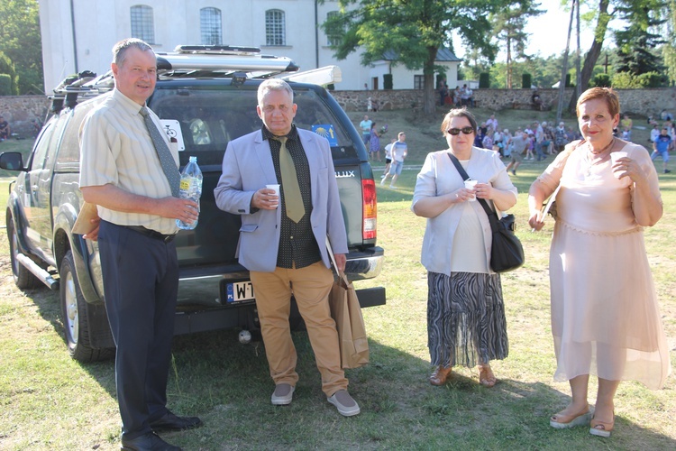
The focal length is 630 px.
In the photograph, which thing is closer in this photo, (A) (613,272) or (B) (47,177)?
(A) (613,272)

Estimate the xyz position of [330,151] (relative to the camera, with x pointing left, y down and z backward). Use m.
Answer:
(0.05, -0.46, -3.92)

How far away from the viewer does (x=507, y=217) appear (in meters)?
4.11

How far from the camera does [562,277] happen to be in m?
3.62

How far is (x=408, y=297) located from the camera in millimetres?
6363

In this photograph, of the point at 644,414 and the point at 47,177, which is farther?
the point at 47,177

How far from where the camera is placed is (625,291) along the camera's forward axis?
3453mm

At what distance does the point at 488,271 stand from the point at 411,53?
31.7 meters

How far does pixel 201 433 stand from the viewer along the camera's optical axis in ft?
11.7

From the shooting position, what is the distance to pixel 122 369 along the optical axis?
3.21 meters

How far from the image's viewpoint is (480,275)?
408cm

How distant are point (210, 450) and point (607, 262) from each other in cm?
239

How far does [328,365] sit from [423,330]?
5.43 feet

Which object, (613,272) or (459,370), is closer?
(613,272)

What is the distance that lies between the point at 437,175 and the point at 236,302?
1550 millimetres

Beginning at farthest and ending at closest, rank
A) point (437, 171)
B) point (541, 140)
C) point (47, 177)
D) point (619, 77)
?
point (619, 77), point (541, 140), point (47, 177), point (437, 171)

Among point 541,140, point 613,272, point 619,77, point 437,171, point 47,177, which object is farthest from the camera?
point 619,77

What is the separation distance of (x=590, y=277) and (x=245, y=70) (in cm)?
294

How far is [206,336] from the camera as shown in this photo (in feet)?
17.6

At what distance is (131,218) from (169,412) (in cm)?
119

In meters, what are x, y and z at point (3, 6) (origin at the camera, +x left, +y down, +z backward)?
(30.17, -19.69, -56.47)

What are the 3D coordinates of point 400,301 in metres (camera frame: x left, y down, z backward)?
(-0.62, 0.76, -6.21)

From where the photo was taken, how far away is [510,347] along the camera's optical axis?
492 centimetres
